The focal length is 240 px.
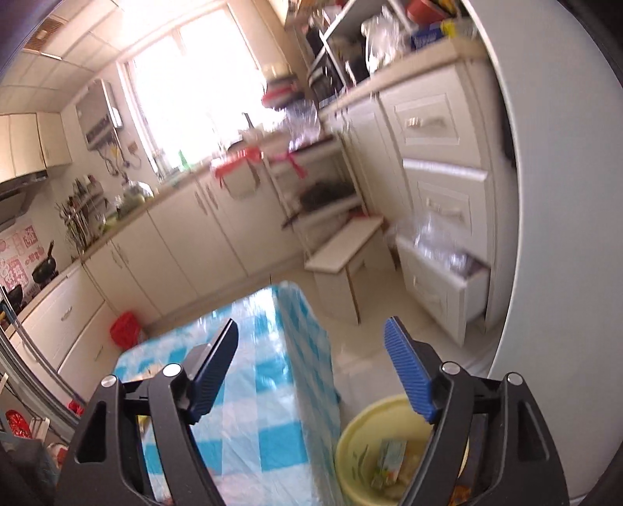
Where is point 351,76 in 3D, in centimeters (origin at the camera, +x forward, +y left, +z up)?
(85.0, -18.2, 85.0)

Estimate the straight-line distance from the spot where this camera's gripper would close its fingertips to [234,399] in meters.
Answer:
0.237

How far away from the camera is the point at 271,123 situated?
98.4 cm

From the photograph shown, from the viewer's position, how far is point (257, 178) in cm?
115.7

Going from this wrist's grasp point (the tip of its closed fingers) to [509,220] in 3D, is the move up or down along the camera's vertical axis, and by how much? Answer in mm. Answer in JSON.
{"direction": "up", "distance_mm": 124}

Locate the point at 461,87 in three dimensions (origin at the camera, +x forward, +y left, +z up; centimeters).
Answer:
(27.5, -26.5, 30.6)

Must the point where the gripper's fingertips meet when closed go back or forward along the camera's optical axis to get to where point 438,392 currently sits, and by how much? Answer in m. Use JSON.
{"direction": "back", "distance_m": 0.065}

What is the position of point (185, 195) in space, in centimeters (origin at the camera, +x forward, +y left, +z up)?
(116.3, 69.7, 36.4)

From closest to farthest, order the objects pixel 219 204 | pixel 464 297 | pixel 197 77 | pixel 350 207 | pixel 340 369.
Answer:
pixel 464 297, pixel 340 369, pixel 350 207, pixel 219 204, pixel 197 77

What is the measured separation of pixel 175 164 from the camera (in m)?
1.580

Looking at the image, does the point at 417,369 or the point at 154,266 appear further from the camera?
the point at 154,266

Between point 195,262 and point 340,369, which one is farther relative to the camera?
point 195,262

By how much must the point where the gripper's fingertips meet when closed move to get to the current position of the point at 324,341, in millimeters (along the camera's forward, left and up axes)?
(530, -38, -195)

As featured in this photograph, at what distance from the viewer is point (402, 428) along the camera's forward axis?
0.372m

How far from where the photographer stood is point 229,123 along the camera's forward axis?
4.936 feet

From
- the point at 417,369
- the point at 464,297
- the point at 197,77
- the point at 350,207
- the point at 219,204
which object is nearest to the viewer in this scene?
the point at 417,369

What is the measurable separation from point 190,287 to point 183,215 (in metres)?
0.472

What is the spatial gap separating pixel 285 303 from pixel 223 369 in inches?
15.96

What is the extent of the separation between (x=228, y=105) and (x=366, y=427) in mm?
1986

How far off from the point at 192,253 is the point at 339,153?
998mm

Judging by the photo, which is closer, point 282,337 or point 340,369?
point 282,337

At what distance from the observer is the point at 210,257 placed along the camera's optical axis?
4.400 feet

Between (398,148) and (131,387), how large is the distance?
2.437 feet

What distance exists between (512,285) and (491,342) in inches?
7.88

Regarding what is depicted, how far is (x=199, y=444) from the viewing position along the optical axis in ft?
0.720

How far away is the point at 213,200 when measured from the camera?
1207mm

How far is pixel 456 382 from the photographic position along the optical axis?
6.2 cm
